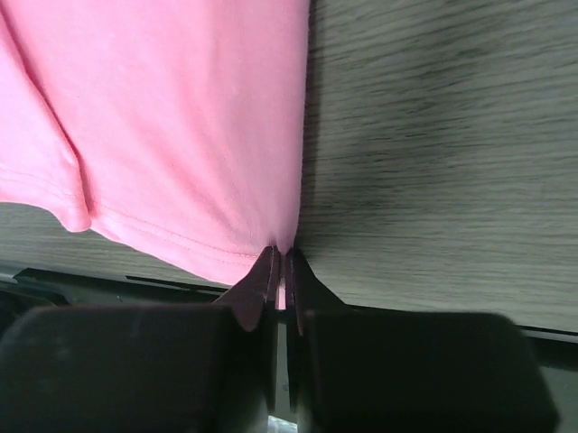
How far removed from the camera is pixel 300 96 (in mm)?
106

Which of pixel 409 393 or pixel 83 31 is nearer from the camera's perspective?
pixel 409 393

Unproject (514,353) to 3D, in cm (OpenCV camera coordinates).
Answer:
(2.1, 1.3, 3.2)

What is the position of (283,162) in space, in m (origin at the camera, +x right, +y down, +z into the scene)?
(-0.002, -0.018, 0.120)

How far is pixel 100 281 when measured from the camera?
25.7cm

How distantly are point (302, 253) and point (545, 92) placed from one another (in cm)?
9.5

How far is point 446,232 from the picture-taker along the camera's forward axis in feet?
0.375

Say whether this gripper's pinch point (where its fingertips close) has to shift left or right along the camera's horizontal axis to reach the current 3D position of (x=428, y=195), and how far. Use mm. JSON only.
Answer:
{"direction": "right", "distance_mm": 46}

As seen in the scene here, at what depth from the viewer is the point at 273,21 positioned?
9.6 centimetres

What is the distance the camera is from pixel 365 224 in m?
0.126

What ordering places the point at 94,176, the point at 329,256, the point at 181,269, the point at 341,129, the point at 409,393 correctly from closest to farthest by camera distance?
the point at 409,393
the point at 341,129
the point at 329,256
the point at 94,176
the point at 181,269

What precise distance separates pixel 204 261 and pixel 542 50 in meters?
0.147

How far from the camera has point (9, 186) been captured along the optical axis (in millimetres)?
212

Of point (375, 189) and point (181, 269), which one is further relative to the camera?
point (181, 269)

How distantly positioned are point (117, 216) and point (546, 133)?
0.181 m

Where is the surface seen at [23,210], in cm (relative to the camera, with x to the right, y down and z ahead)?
(-18.3, -0.4, 23.9)

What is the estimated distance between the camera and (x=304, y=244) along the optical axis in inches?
5.71

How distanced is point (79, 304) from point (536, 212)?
1.052ft

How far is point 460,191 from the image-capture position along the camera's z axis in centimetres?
10.5

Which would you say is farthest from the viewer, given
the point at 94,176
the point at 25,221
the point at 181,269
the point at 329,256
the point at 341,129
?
the point at 25,221

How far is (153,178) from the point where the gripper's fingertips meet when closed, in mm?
67

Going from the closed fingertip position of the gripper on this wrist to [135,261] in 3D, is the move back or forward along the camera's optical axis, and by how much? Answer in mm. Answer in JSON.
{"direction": "forward", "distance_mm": 64}

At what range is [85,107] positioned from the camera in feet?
0.488

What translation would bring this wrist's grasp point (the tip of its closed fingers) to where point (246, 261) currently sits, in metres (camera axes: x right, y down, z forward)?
(-0.017, 0.002, 0.007)

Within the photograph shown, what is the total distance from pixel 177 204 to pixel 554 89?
0.136 m

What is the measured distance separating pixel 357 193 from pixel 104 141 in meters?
0.113
